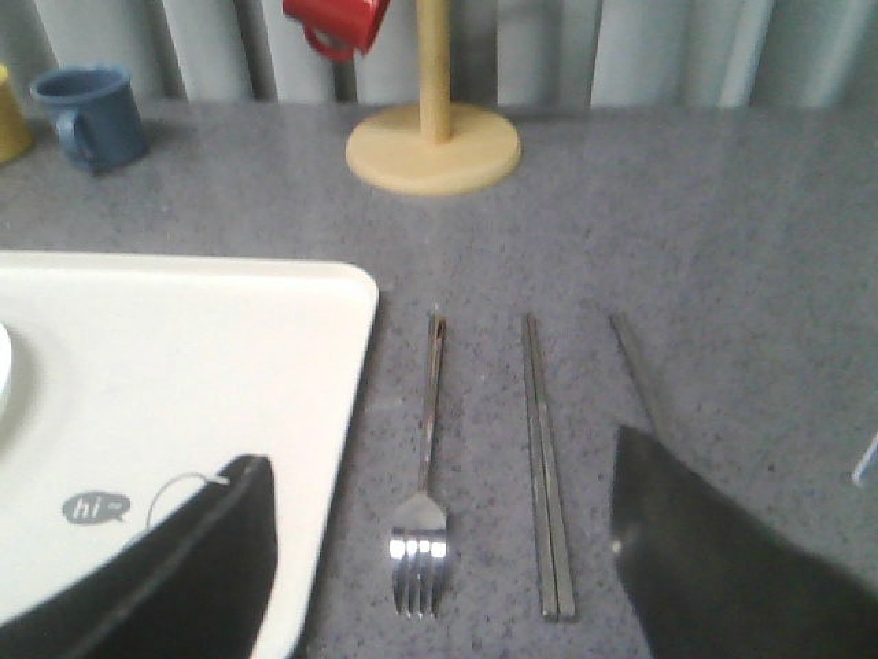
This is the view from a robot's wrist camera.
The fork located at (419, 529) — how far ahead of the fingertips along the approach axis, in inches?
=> About 6.1 in, forward only.
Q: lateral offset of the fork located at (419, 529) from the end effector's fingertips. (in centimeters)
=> 1.1 cm to the left, more or less.
